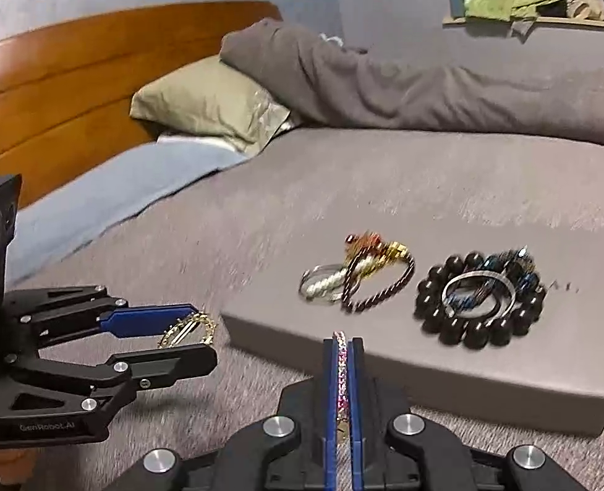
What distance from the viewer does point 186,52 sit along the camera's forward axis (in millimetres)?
1202

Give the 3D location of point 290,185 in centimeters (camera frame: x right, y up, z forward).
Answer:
(-2.1, 10.2, 65.0)

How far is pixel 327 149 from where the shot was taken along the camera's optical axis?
814 mm

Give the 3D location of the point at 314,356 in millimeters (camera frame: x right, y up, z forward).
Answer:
(8, -74, 247)

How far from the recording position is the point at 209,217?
59.1 centimetres

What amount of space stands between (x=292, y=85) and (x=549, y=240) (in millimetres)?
893

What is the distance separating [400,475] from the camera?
6.4 cm

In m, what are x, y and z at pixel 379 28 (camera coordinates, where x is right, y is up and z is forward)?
(0.445, 1.349, 2.045)

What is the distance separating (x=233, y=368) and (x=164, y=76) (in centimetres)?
107.5

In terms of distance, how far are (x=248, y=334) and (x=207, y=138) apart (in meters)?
0.81

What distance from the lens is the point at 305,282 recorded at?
301mm

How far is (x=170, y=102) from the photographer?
101.0cm

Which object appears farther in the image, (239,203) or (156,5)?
(156,5)

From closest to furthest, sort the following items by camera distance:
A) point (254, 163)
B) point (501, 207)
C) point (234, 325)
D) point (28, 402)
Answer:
point (28, 402) → point (234, 325) → point (501, 207) → point (254, 163)

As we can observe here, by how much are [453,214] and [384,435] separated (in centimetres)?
39.6

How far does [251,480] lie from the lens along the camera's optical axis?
0.201ft

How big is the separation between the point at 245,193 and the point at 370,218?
339 millimetres

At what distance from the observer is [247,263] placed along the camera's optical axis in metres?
0.43

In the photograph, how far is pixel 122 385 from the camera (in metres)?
0.14

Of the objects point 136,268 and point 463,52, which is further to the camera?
point 463,52

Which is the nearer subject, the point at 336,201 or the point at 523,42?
the point at 336,201

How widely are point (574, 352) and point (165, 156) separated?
0.87m

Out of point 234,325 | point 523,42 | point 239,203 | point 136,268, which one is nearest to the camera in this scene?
point 234,325
